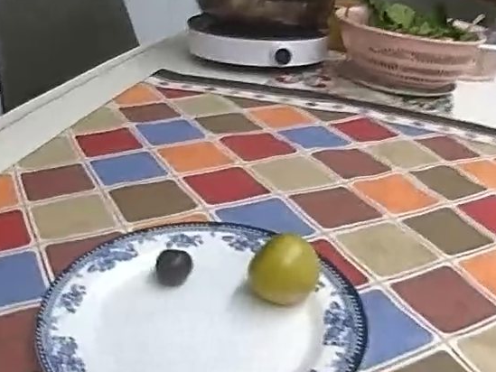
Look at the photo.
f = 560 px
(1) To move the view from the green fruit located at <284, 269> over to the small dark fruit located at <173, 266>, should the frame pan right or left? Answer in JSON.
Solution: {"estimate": "left"}
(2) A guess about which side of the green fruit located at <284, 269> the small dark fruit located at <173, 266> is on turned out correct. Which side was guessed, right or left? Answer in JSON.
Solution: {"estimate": "left"}
